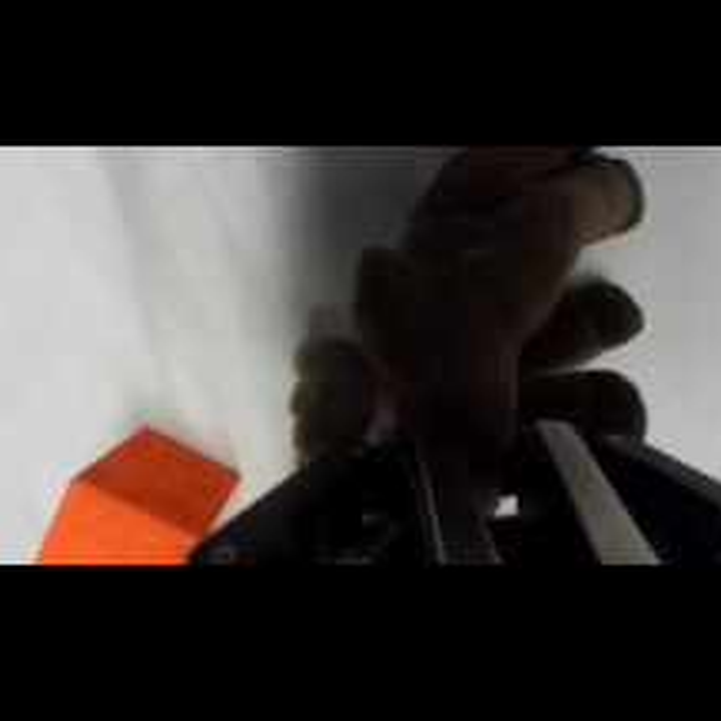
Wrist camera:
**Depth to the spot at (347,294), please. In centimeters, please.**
Depth: 18 cm.

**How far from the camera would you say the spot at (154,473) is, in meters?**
0.18 m from the camera.

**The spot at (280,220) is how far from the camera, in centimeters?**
Roughly 18 cm.

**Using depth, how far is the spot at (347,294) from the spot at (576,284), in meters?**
Looks like 0.10 m.

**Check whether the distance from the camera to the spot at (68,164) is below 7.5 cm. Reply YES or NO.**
NO.

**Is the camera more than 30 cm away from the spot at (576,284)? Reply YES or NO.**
NO.

